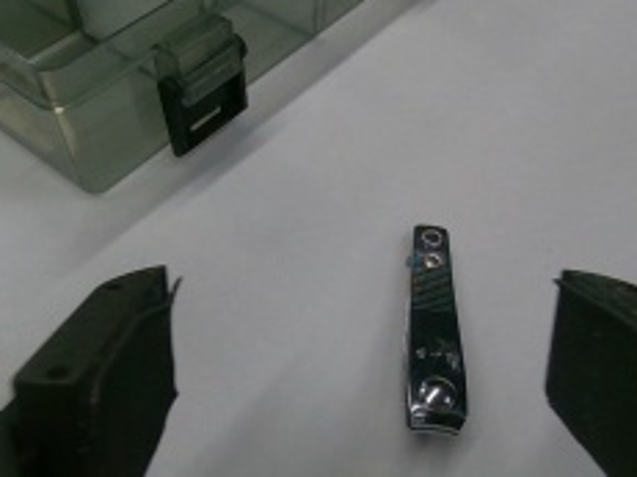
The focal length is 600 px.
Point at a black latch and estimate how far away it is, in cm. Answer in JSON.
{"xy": [199, 56], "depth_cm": 14.9}
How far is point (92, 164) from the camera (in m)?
0.153
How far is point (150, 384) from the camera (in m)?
0.086
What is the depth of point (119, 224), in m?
0.158
